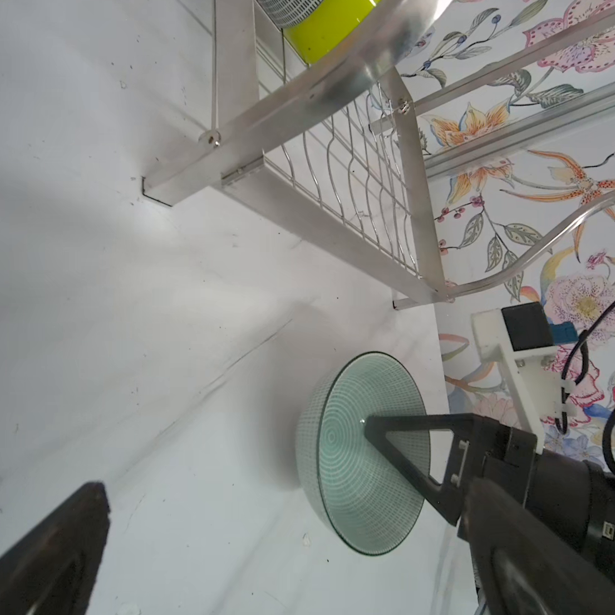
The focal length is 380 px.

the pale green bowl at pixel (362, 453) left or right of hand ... Right
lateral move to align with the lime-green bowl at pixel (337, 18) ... Right: 4.1 cm
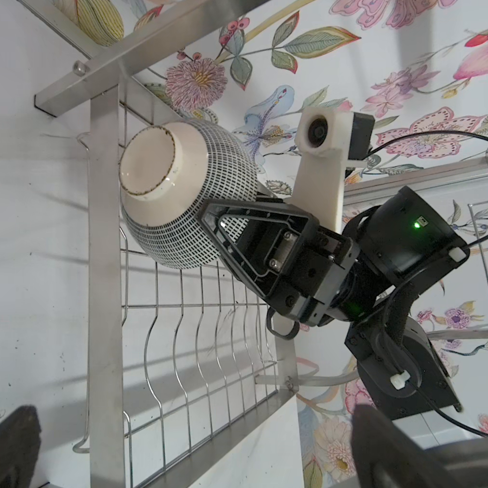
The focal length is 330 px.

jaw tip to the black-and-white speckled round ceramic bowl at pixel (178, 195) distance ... 14.0 cm
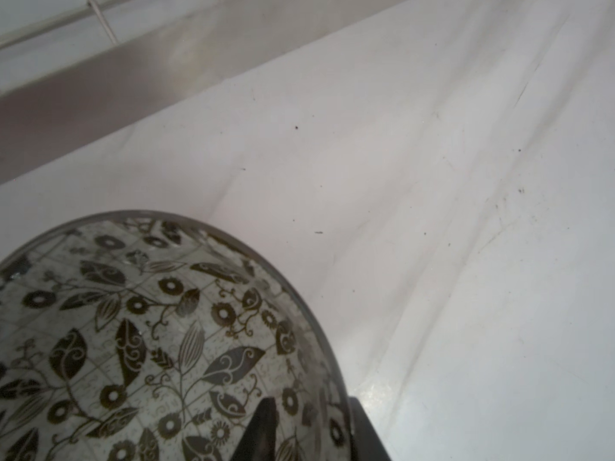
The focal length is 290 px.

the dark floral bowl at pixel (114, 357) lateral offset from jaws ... Left: 7.2 cm
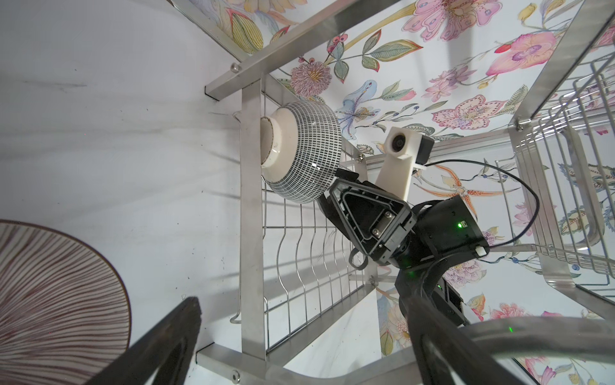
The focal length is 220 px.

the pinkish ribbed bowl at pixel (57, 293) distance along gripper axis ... 2.4 cm
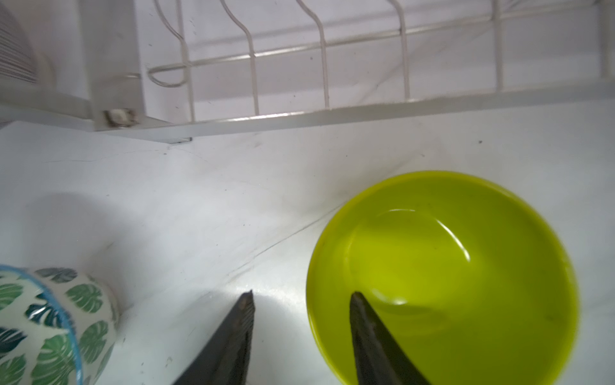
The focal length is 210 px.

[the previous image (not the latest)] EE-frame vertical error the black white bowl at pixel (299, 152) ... Up: 2.2 cm
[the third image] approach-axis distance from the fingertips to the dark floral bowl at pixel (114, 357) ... 2.0 cm
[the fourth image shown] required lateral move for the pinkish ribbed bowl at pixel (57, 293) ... Left
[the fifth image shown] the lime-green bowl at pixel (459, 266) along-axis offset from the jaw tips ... 3.5 cm
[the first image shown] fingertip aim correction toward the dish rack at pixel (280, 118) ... Left: 0.1 cm and up: 7.8 cm
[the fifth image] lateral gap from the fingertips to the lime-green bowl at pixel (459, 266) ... Right: 10.2 cm
